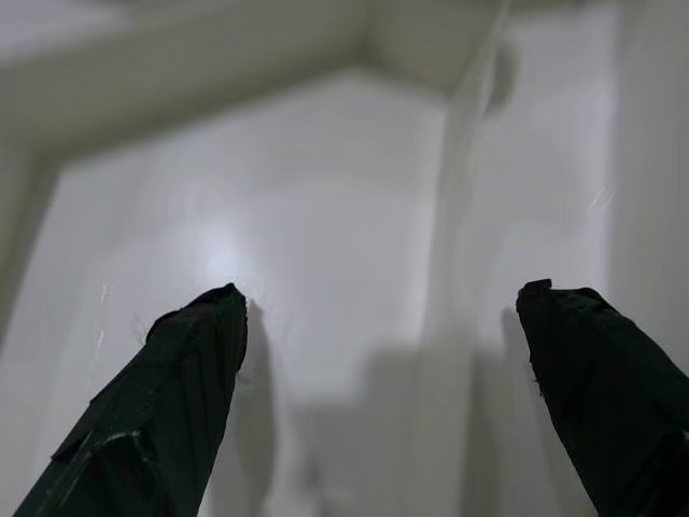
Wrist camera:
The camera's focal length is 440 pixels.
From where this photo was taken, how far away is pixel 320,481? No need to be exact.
11 centimeters
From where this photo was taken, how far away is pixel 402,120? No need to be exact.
14 centimeters
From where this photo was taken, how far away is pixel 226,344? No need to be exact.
9 centimeters
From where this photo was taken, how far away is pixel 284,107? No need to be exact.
14 centimeters
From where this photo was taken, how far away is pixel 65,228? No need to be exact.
13 centimeters
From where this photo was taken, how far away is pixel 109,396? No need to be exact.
6 centimeters
